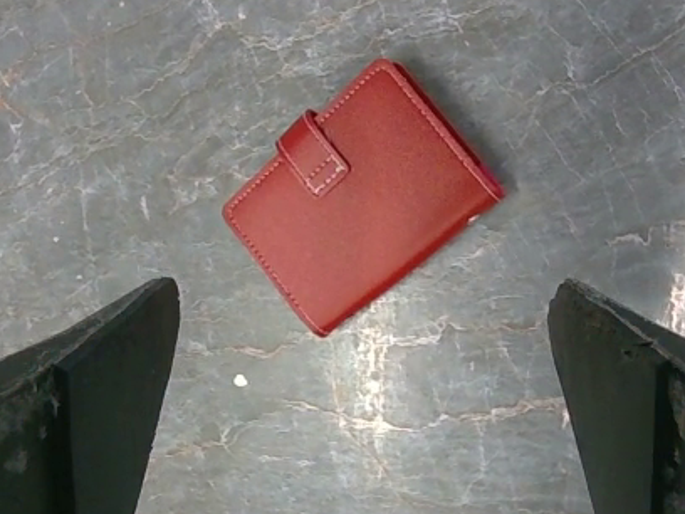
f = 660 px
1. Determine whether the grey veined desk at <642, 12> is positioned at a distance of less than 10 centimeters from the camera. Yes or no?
no
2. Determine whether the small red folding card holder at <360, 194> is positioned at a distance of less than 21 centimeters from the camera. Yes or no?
no
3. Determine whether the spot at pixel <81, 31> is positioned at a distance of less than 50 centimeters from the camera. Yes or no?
yes
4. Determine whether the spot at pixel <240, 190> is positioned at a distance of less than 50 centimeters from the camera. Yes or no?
yes
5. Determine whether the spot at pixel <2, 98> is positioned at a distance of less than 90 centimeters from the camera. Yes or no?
yes
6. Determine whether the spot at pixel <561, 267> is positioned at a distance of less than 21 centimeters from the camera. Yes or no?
no
